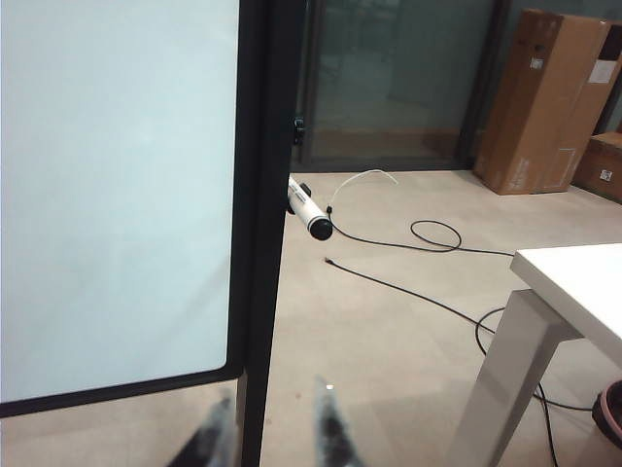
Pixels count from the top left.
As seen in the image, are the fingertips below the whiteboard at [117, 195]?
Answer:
yes
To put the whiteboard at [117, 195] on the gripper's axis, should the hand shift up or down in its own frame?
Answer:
down
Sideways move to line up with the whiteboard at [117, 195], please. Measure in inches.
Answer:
left 4.8
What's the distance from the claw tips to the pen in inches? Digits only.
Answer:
8.0
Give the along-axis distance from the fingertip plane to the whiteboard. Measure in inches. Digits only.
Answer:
7.5
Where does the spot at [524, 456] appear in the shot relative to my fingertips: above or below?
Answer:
below
